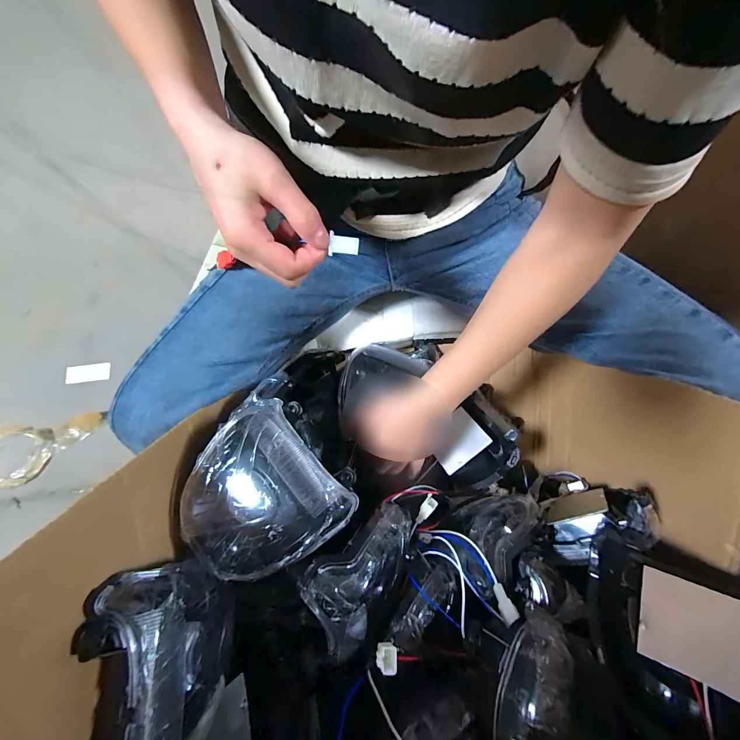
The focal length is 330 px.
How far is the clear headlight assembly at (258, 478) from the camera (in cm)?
29.3
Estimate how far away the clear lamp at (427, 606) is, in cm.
28.2
